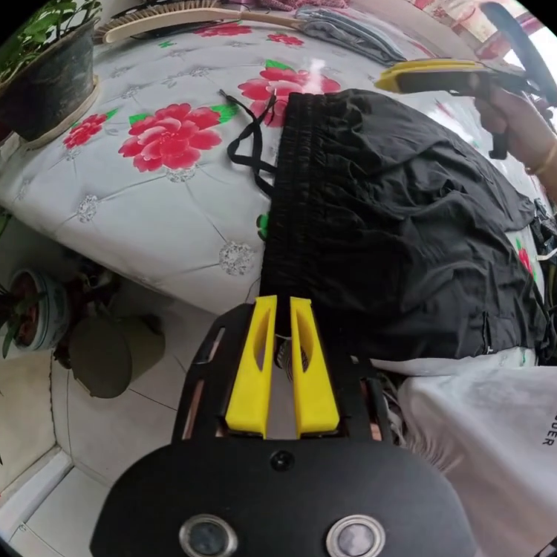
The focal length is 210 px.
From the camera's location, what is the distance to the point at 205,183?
19.3 cm

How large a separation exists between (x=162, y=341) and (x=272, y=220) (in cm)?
90.5

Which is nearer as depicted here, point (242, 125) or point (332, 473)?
point (332, 473)

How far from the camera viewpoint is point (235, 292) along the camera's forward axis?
187mm

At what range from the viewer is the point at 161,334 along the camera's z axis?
2.797ft

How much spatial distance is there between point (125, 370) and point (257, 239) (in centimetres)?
64.9

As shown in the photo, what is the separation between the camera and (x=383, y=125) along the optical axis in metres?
0.231

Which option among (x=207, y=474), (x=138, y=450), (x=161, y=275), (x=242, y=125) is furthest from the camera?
(x=138, y=450)

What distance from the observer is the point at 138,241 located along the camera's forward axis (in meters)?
0.177

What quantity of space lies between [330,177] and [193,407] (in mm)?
219

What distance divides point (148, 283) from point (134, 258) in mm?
32

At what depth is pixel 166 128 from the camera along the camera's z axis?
0.655 ft

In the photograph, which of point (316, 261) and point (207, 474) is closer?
point (207, 474)

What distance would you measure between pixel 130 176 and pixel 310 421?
0.263 metres

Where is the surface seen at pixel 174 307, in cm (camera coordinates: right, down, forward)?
(-48.7, 12.5, 89.8)

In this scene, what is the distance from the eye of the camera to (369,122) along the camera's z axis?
0.225 m

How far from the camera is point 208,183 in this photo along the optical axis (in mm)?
194

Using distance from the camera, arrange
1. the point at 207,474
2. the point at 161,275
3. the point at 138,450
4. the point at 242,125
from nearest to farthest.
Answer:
1. the point at 207,474
2. the point at 161,275
3. the point at 242,125
4. the point at 138,450

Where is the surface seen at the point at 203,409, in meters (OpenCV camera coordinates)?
(-0.026, 0.044, 0.059)

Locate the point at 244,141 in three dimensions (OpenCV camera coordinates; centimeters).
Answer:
(-4.0, -16.0, 21.4)

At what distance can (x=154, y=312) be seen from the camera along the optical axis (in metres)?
0.870

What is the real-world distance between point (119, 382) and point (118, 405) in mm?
523

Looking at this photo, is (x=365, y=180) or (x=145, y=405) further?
(x=145, y=405)
